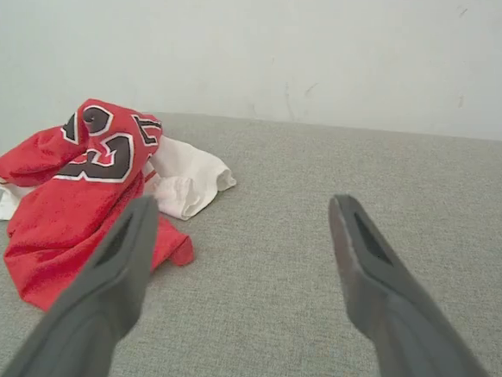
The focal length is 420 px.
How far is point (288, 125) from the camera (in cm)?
52.1
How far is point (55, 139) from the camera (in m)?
0.345
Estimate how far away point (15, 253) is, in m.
0.301
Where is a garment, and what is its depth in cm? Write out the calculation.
Location: (82, 160)
Opposite edges: (4, 254), (122, 107)
Apparent size = sqrt((122 - 4)^2 + (254 - 107)^2) = 189 px
Real size: about 13.7 cm
Distance from the camera = focal length * real size / apparent size = 420 * 13.7 / 189 = 30.4 cm
